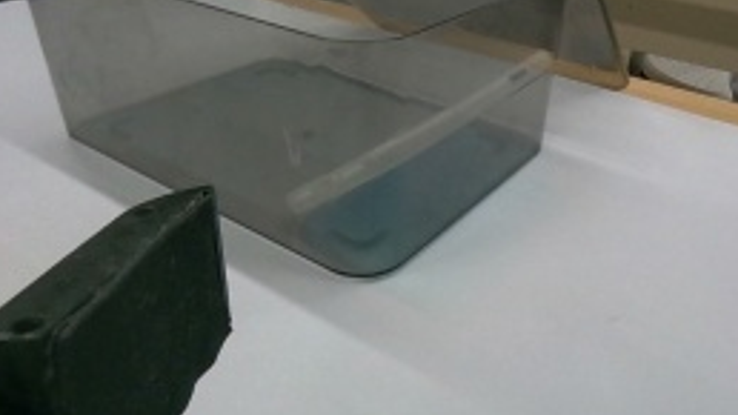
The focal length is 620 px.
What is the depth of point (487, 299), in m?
0.243
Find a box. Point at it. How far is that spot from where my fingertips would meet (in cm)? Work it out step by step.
Where the fingertips would meet: at (502, 207), depth ≈ 11.2 cm
Box: at (278, 98), depth ≈ 22.5 cm
Ahead = object depth - fingertip depth = 22.5 - 11.2 = 11.3 cm
Right of the fingertips ≈ -7.2 cm
Down from the fingertips ≈ -3.3 cm
Straight-line distance = √(ahead² + right² + down²) = √(11.3² + (-7.2)² + (-3.3)²) = 13.8 cm
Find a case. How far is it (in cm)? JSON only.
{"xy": [421, 153], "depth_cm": 24.0}
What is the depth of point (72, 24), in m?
0.282
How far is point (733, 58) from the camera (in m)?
1.367
